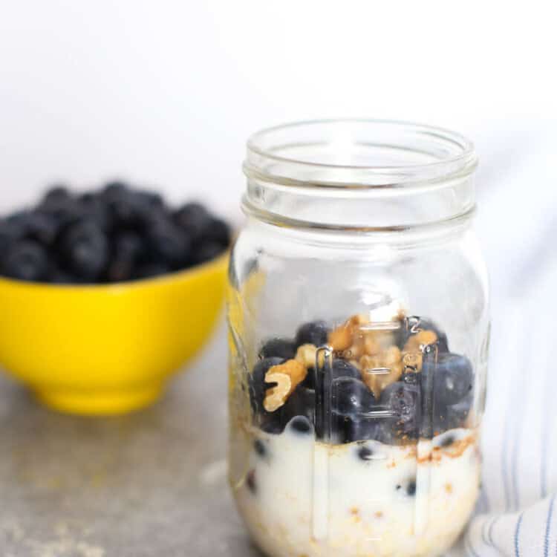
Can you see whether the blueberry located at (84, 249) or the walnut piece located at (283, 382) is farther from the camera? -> the blueberry
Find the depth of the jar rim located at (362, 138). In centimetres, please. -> 40.6cm
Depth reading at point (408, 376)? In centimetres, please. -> 36.1cm
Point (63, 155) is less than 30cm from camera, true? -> no
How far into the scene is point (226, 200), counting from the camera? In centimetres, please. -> 56.8cm
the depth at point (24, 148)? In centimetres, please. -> 58.9cm
